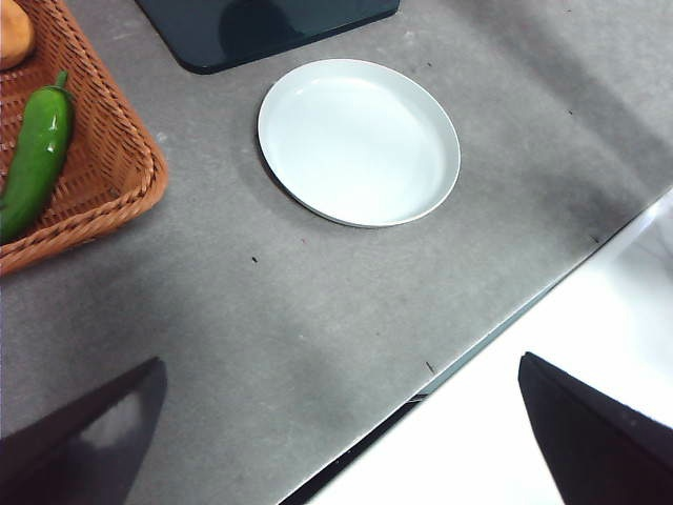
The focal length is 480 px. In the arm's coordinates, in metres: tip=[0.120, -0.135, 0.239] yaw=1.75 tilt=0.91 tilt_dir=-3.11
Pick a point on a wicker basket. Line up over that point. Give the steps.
Wicker basket: at (113, 178)
Where the gripper would land: (284, 471)
Error right in the image: about -0.141 m
Error up in the image: about 0.193 m
Image right, in the arm's axes = (cos(yaw), sin(yaw)) = (cos(1.75), sin(1.75)) = (-0.178, 0.984)
Image up, in the arm's axes = (-sin(yaw), cos(yaw)) = (-0.984, -0.178)
Move = error right * image right + error up * image up = -0.141 * (-0.178, 0.984) + 0.193 * (-0.984, -0.178) = (-0.165, -0.173) m
Goal = tip + move = (0.120, -0.135) + (-0.165, -0.173) = (-0.045, -0.308) m
Distance to move = sqrt((-0.165)^2 + (-0.173)^2) = 0.239 m
Already lined up (within 0.02 m)? 0.239 >= 0.02, so no
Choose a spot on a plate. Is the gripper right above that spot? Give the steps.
Plate: at (361, 144)
Where the gripper would land: (284, 471)
Error right in the image: about 0.053 m
Error up in the image: about 0.274 m
Image right, in the arm's axes = (cos(yaw), sin(yaw)) = (cos(1.75), sin(1.75)) = (-0.178, 0.984)
Image up, in the arm's axes = (-sin(yaw), cos(yaw)) = (-0.984, -0.178)
Move = error right * image right + error up * image up = 0.053 * (-0.178, 0.984) + 0.274 * (-0.984, -0.178) = (-0.279, 0.003) m
Goal = tip + move = (0.120, -0.135) + (-0.279, 0.003) = (-0.159, -0.132) m
Distance to move = sqrt((-0.279)^2 + 0.003^2) = 0.279 m
Lined up (within 0.02 m)? 0.279 >= 0.02, so no
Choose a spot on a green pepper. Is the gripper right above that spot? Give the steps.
Green pepper: at (43, 141)
Where the gripper would land: (284, 471)
Error right in the image: about -0.185 m
Error up in the image: about 0.203 m
Image right, in the arm's axes = (cos(yaw), sin(yaw)) = (cos(1.75), sin(1.75)) = (-0.178, 0.984)
Image up, in the arm's axes = (-sin(yaw), cos(yaw)) = (-0.984, -0.178)
Move = error right * image right + error up * image up = -0.185 * (-0.178, 0.984) + 0.203 * (-0.984, -0.178) = (-0.167, -0.218) m
Goal = tip + move = (0.120, -0.135) + (-0.167, -0.218) = (-0.047, -0.353) m
Distance to move = sqrt((-0.167)^2 + (-0.218)^2) = 0.275 m
Lined up (within 0.02 m)? 0.275 >= 0.02, so no
